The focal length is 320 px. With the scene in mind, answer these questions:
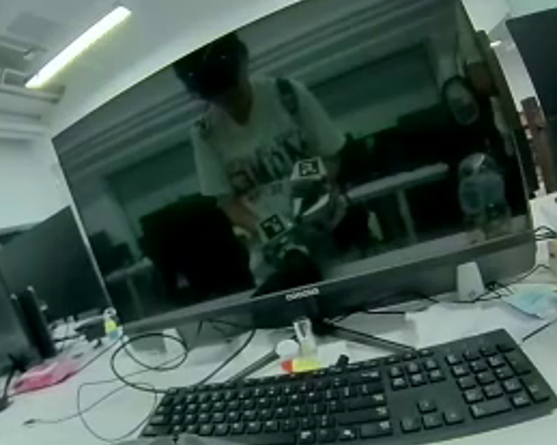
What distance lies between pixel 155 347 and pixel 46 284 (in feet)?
2.14

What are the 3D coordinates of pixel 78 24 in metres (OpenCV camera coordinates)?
(-1.926, -2.220, 2.833)

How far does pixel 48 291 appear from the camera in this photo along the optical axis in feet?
3.10

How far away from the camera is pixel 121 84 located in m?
3.02

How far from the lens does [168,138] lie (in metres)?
0.42

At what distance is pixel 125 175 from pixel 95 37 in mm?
2646

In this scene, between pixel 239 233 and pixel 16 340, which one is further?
pixel 16 340

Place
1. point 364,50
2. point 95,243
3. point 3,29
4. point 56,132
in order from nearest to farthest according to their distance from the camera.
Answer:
point 364,50 < point 95,243 < point 3,29 < point 56,132

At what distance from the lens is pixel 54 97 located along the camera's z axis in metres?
3.04

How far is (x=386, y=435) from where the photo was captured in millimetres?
252

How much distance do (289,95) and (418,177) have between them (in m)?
0.18

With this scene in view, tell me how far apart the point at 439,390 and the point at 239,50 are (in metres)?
0.43

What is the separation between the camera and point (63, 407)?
441mm

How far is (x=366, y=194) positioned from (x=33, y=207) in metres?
3.92

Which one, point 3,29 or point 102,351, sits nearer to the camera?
point 102,351

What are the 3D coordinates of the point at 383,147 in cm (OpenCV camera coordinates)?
(12.5, -8.9, 40.1)

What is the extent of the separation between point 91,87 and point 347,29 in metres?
3.58

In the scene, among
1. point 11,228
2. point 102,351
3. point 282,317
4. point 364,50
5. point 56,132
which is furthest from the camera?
point 56,132

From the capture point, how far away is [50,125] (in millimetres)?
3169

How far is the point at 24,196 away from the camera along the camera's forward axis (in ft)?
9.78

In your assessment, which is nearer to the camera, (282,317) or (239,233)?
(239,233)

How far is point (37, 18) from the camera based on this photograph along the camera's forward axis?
2409 millimetres

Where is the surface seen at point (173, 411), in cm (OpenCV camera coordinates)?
(-12.1, 23.6, 34.5)
